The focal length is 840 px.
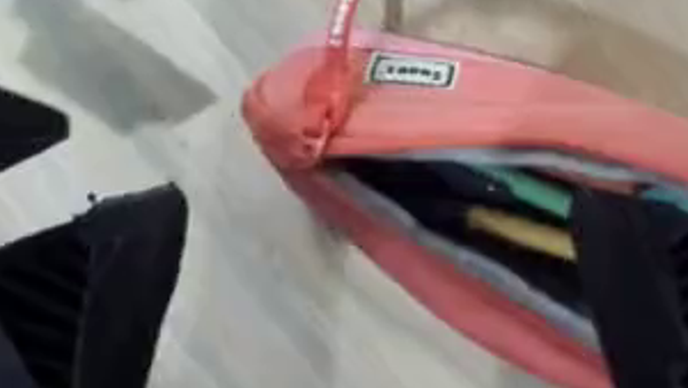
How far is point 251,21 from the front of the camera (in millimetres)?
383

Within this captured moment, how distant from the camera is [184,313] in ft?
1.390

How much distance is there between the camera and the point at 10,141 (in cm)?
27.1

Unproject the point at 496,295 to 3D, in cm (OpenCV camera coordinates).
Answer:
(5.5, 3.6, 30.3)

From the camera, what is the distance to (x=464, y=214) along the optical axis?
32.7 centimetres

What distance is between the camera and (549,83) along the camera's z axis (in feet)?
1.067

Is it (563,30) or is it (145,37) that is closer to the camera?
(563,30)

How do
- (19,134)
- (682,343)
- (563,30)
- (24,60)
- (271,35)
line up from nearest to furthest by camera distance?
(682,343)
(19,134)
(563,30)
(271,35)
(24,60)

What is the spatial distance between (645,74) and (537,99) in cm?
6.7

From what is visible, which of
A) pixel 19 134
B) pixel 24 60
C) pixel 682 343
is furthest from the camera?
pixel 24 60

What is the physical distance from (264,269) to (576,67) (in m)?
0.174

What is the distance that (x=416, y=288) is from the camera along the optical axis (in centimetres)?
31.0

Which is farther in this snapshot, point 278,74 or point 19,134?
point 278,74

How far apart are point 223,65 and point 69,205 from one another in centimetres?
11.0

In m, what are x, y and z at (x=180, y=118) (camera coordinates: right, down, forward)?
(-0.078, -0.036, 0.401)

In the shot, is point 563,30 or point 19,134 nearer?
point 19,134

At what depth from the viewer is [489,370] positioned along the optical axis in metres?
0.395

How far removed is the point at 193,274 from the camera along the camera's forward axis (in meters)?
0.418

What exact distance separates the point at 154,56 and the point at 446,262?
181 mm

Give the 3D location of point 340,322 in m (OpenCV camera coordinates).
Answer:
(-0.001, 0.061, 0.406)

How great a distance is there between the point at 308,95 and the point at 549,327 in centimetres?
12.0

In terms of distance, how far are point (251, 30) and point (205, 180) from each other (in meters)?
0.075

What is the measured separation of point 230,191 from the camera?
404 mm
